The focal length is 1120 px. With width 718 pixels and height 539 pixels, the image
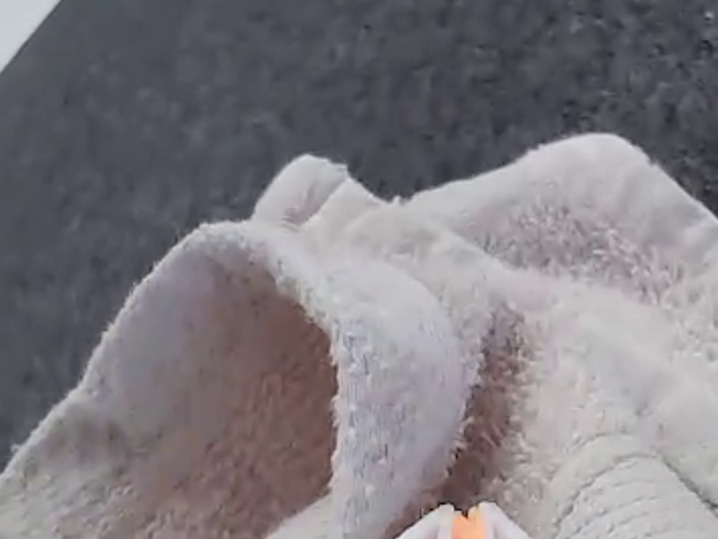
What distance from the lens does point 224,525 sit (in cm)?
13.3

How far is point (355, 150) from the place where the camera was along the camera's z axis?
9.33 inches

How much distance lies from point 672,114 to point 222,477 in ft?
0.337

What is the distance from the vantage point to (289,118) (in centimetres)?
26.0

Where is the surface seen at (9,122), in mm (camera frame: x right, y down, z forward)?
(-128, -55, 380)

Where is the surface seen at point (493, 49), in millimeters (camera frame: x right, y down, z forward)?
(27, -46, 225)

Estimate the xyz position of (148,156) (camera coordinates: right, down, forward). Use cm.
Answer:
(-5.8, -3.1, 29.5)

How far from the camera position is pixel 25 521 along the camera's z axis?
0.133m

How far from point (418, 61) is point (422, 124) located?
20 millimetres

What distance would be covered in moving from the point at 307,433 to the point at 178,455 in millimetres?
16

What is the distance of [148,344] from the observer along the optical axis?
13.1 centimetres

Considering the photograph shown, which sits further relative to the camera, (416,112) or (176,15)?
(176,15)

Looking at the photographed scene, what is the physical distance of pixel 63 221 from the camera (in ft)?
1.018

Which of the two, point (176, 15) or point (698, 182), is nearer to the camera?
point (698, 182)

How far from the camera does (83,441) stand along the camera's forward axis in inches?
5.25

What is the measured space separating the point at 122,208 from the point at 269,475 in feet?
0.559

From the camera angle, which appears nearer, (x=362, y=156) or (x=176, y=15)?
(x=362, y=156)

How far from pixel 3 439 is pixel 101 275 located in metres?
0.051

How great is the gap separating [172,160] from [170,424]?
0.161m

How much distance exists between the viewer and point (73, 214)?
1.010 ft

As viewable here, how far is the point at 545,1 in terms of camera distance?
0.725 ft
